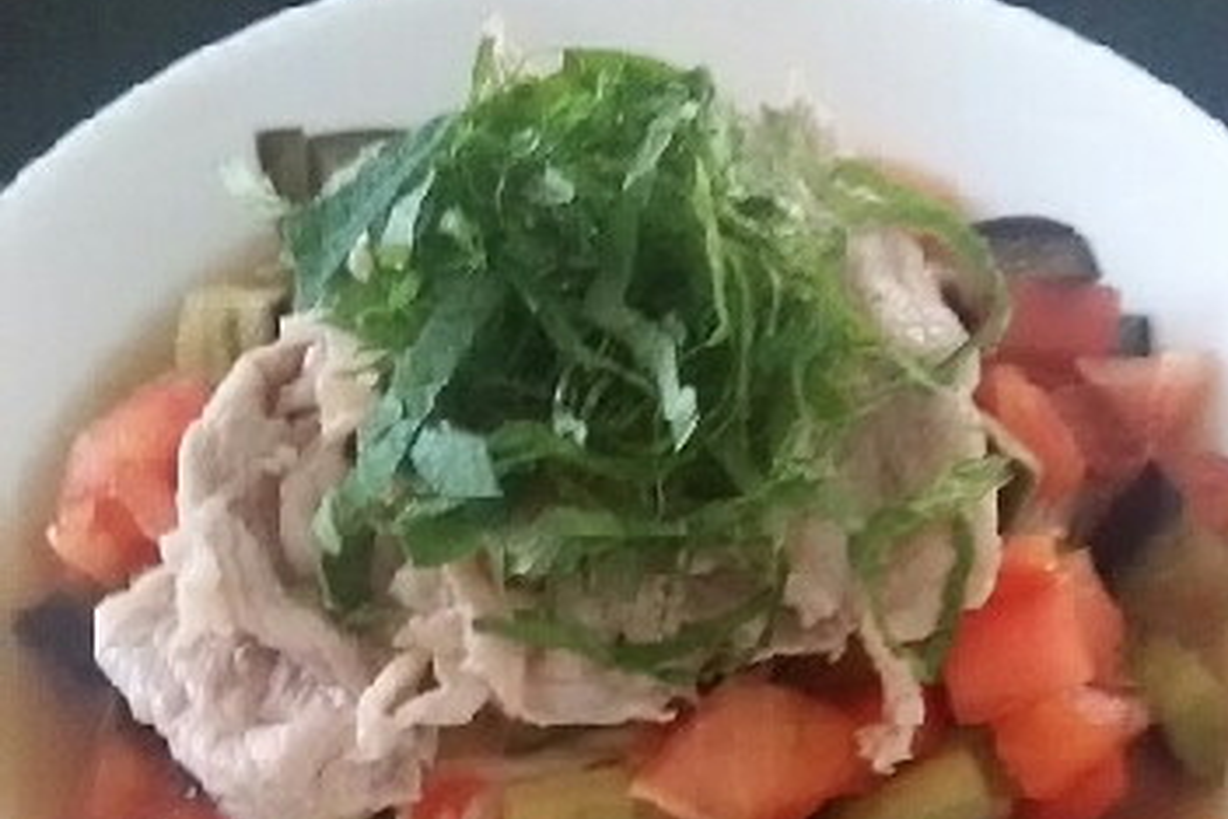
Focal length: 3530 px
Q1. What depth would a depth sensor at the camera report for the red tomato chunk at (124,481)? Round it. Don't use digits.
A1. fifty-one centimetres

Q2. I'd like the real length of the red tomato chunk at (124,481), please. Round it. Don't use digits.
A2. three centimetres

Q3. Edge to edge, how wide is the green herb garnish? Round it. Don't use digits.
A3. nine centimetres

